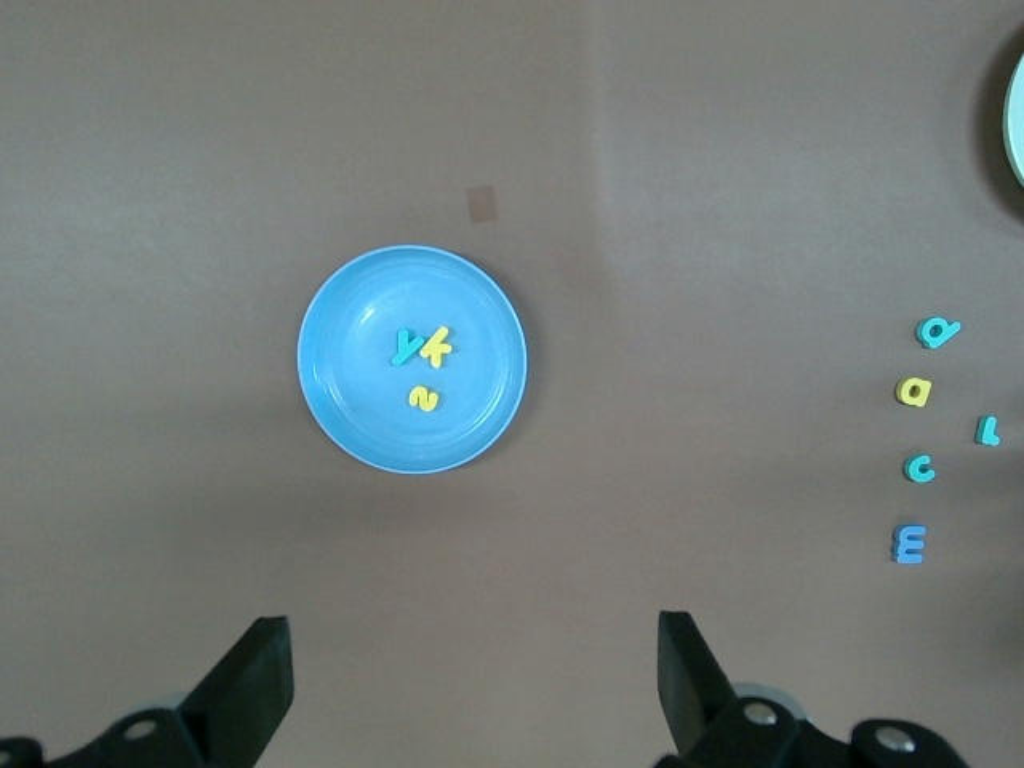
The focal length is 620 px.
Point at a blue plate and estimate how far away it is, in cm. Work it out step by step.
Pixel: (344, 402)
Edges: (296, 360), (527, 360)
Apparent span = 527 - 296 = 231 px
Real span ≈ 19.8 cm
Distance from the camera = focal length * real span / apparent span = 620 * 19.8 / 231 = 53.1 cm
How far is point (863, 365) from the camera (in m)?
0.552
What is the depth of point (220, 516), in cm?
58.1
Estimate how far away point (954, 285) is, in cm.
54.1
